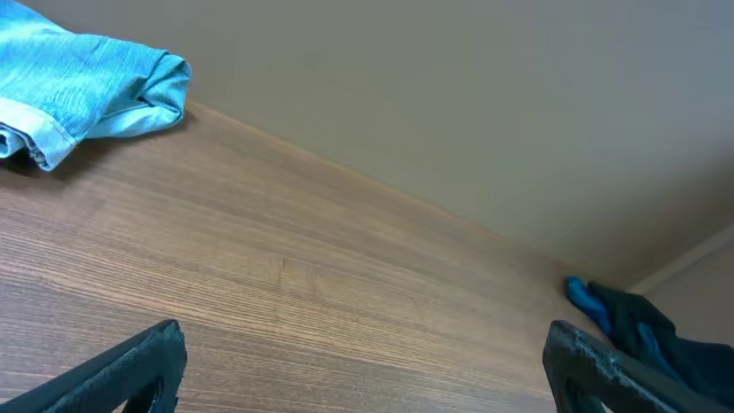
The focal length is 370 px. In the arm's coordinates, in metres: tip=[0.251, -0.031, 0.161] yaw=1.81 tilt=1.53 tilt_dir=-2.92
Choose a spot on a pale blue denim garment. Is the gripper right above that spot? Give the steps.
Pale blue denim garment: at (93, 86)
Going straight down, the gripper lands: below the image
Error right in the image ≈ -0.230 m
Error up in the image ≈ 0.294 m
Image right, in the arm's axes = (cos(yaw), sin(yaw)) = (cos(1.81), sin(1.81)) = (-0.237, 0.972)
Image up, in the arm's axes = (-sin(yaw), cos(yaw)) = (-0.972, -0.237)
Move = error right × image right + error up × image up = -0.230 × (-0.237, 0.972) + 0.294 × (-0.972, -0.237) = (-0.231, -0.293) m
Goal = tip + move = (0.251, -0.031) + (-0.231, -0.293) = (0.020, -0.324) m
Distance to move = √((-0.231)² + (-0.293)²) = 0.373 m
Lined up (within 0.02 m)? 0.373 ≥ 0.02, so no
